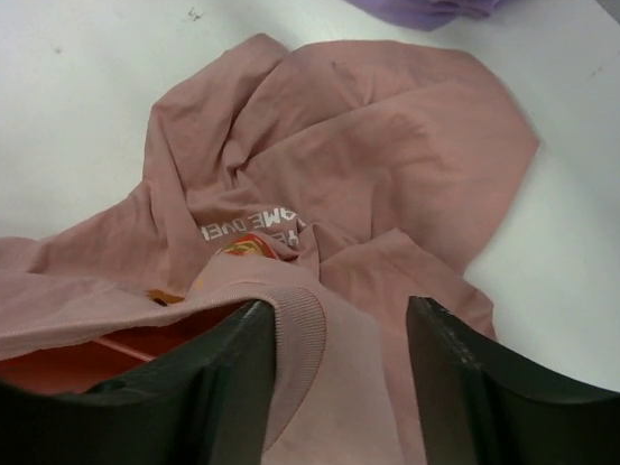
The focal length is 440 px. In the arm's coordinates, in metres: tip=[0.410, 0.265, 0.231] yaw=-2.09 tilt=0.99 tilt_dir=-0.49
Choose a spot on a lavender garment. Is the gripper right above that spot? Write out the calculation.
Lavender garment: at (422, 3)
Where the gripper would land: (358, 303)
Error right in the picture ≈ 0.057 m
Error up in the picture ≈ 0.256 m
Picture right, in the arm's axes = (cos(yaw), sin(yaw)) = (cos(-2.09), sin(-2.09)) = (-0.496, -0.868)
Picture up, in the arm's axes = (-sin(yaw), cos(yaw)) = (0.868, -0.496)
Move = error right * picture right + error up * picture up = 0.057 * (-0.496, -0.868) + 0.256 * (0.868, -0.496) = (0.194, -0.176) m
New position = tip + move = (0.410, 0.265) + (0.194, -0.176) = (0.604, 0.089) m
Distance to move = sqrt(0.194^2 + (-0.176)^2) = 0.262 m
Lined up (within 0.02 m)? 0.262 >= 0.02, so no
